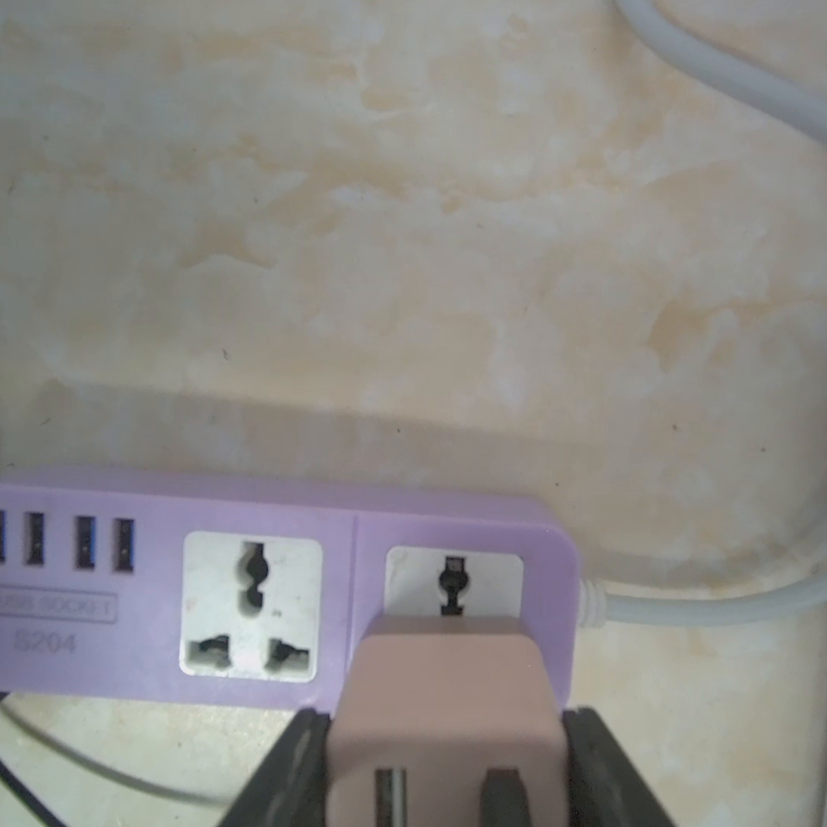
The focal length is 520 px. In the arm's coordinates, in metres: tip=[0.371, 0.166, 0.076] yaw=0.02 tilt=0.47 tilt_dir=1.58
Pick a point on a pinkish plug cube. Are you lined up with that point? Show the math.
Pinkish plug cube: pixel (445, 696)
Where the gripper would land: (448, 700)
Error right in the image: about 0.000 m
Error up in the image: about 0.004 m
Image right, in the arm's axes = (cos(yaw), sin(yaw)) = (cos(0.02), sin(0.02)) = (1.000, 0.020)
Image up, in the arm's axes = (-sin(yaw), cos(yaw)) = (-0.020, 1.000)
Move = error right * image right + error up * image up = 0.000 * (1.000, 0.020) + 0.004 * (-0.020, 1.000) = (0.000, 0.004) m
Target = tip + move = (0.371, 0.166) + (0.000, 0.004) = (0.371, 0.170) m
Distance to move = sqrt(0.000^2 + 0.004^2) = 0.004 m
Lined up (within 0.02 m)? 0.004 < 0.02, so yes
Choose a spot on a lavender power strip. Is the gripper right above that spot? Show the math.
Lavender power strip: pixel (72, 649)
Where the gripper would land: (448, 700)
Error right in the image: about -0.090 m
Error up in the image: about -0.005 m, ignoring height (the point only appears above the landing spot because of the viewpoint)
Image right, in the arm's axes = (cos(yaw), sin(yaw)) = (cos(0.02), sin(0.02)) = (1.000, 0.020)
Image up, in the arm's axes = (-sin(yaw), cos(yaw)) = (-0.020, 1.000)
Move = error right * image right + error up * image up = -0.090 * (1.000, 0.020) + (-0.005) * (-0.020, 1.000) = (-0.090, -0.007) m
Target = tip + move = (0.371, 0.166) + (-0.090, -0.007) = (0.281, 0.159) m
Distance to move = sqrt((-0.090)^2 + (-0.007)^2) = 0.090 m
Lined up (within 0.02 m)? 0.090 >= 0.02, so no
